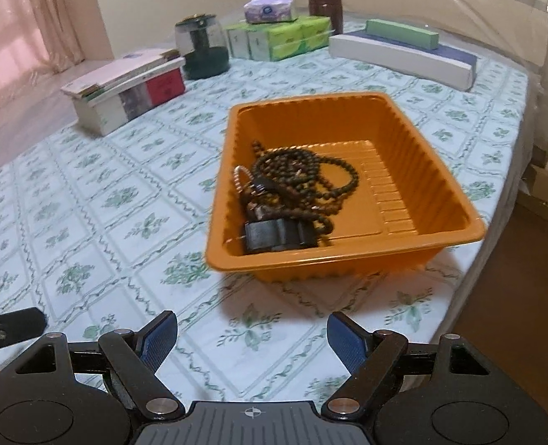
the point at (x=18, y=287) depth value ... 10.5 inches.
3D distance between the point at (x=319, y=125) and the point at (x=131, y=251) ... 10.7 inches.
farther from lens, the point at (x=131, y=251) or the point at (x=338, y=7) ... The point at (x=338, y=7).
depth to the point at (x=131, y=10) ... 42.0 inches.
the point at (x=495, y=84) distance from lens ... 24.5 inches.
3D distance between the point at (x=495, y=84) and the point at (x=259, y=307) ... 33.7 inches.
